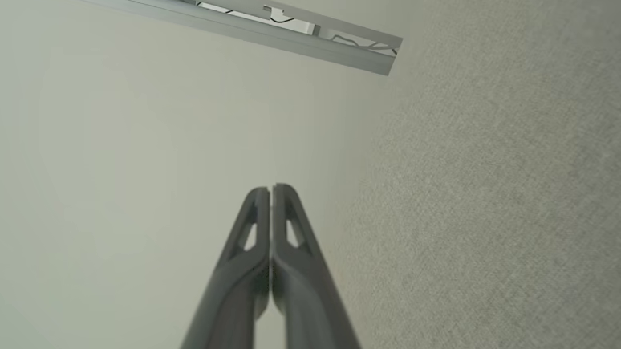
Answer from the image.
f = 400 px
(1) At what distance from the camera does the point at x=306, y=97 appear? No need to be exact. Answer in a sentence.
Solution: The picture puts the point at x=306, y=97 at a depth of 73 centimeters.
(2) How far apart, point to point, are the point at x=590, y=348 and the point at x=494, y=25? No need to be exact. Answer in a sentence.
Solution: A string stretched from the point at x=590, y=348 to the point at x=494, y=25 would measure 19 centimeters.
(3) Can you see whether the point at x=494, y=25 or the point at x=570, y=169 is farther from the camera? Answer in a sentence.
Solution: Of the point at x=494, y=25 and the point at x=570, y=169, the more remote from the camera is the point at x=494, y=25.
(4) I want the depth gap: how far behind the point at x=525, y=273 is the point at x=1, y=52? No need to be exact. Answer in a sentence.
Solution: Measured from the camera, the point at x=1, y=52 sits behind the point at x=525, y=273 by 43 centimeters.
